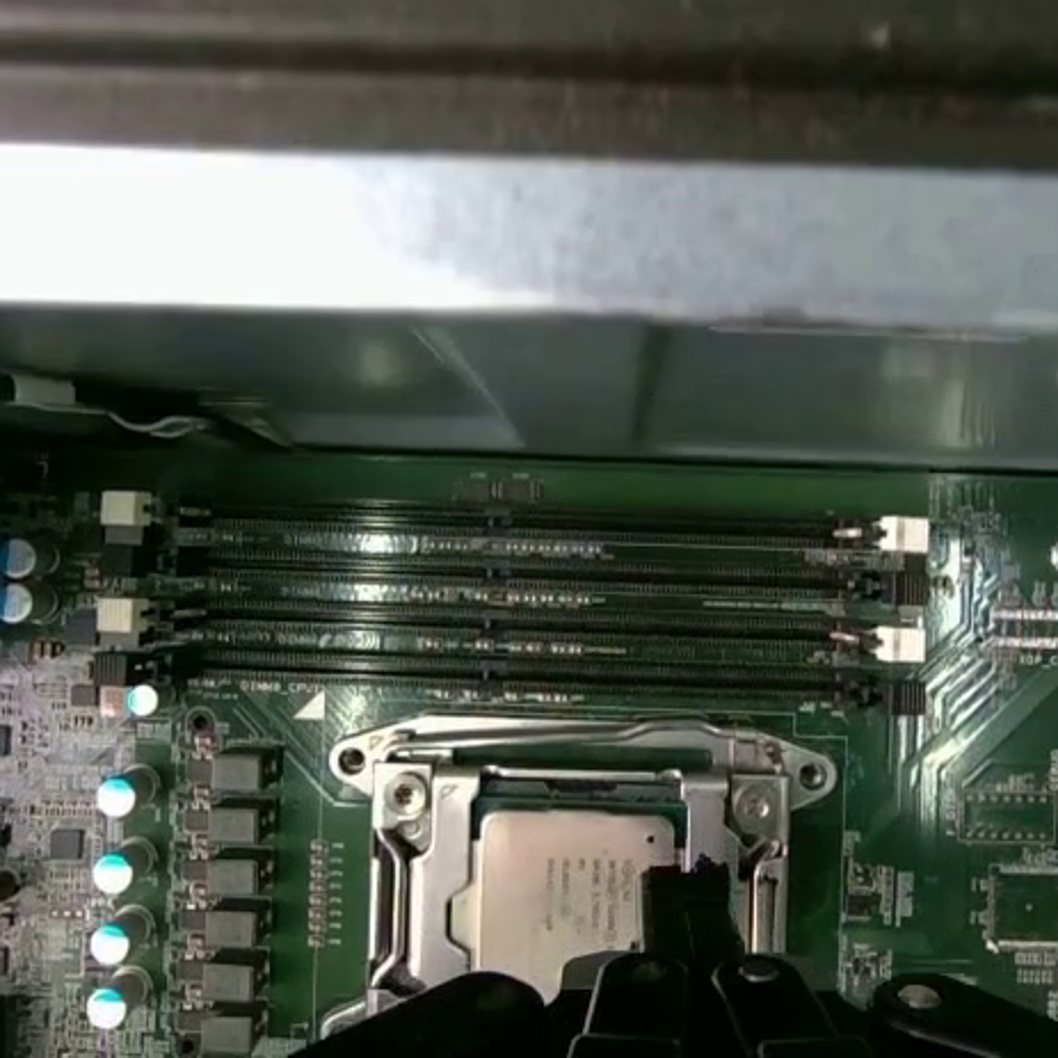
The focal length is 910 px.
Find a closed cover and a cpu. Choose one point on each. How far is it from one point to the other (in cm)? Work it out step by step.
Closed cover: at (412, 878), depth: about 17.9 cm
Cpu: at (581, 887), depth: about 17.6 cm
Gap in the image plane: about 3.4 cm
Depth gap = 17.9 - 17.6 = 0.3 cm
Distance = sqrt(gap in the image plane^2 + depth gap^2) = sqrt(3.4^2 + 0.3^2) = 3.4 cm
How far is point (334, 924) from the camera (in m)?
0.184
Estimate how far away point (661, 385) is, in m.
0.111
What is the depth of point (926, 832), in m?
0.185
